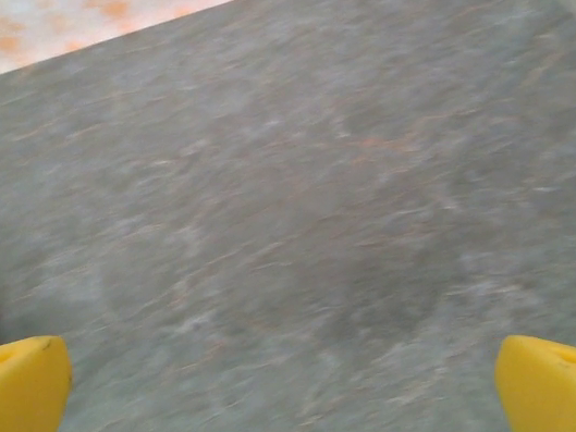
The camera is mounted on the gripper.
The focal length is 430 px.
### How far is it from the spot at pixel (321, 82) over to the spot at pixel (418, 56)? Answer in inches.
Around 3.5 in, point to point.

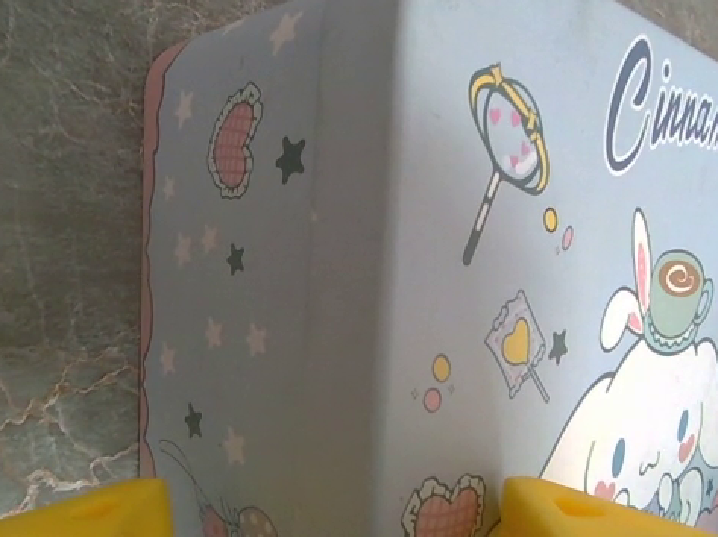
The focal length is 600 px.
### How far is it from the spot at pixel (269, 296) over to the spot at pixel (167, 449)? Answer in inches.
Around 1.9 in, point to point.

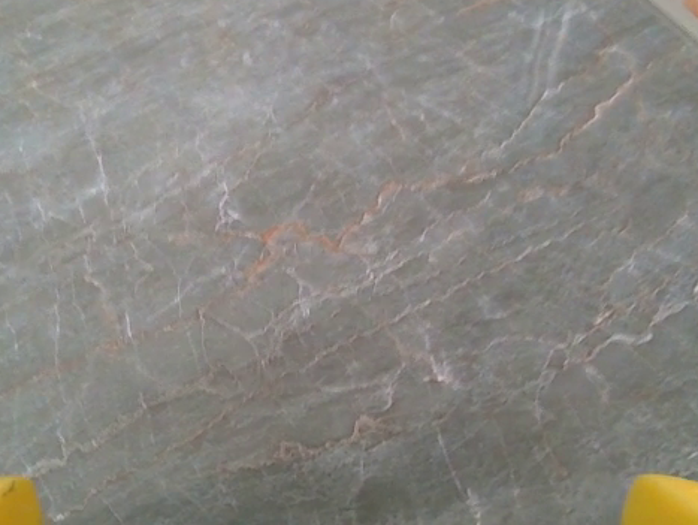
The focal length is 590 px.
### How far is it from the spot at pixel (395, 151) over to the spot at pixel (174, 295)? Answer in inches.
Around 4.2 in, point to point.

